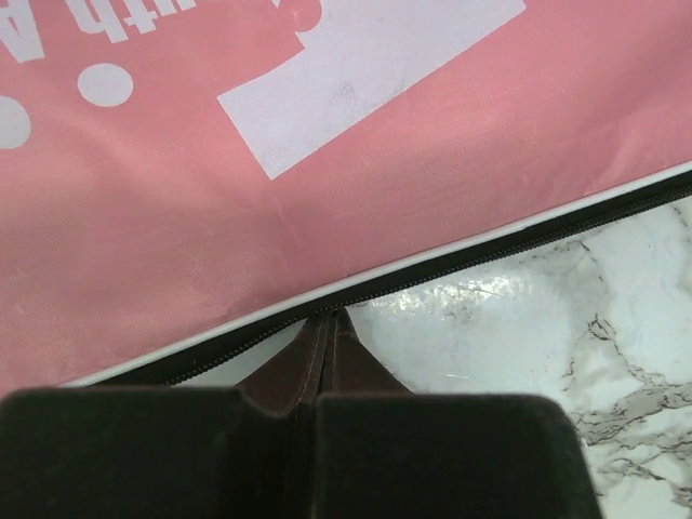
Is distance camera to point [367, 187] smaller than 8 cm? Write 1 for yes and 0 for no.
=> 0
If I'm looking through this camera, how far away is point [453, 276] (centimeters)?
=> 15.8 cm
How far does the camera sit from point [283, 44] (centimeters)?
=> 12.9 cm
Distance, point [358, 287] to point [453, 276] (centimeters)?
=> 3.8 cm
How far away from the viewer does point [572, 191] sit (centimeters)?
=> 14.7 cm
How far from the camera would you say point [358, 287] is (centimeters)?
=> 14.5 cm
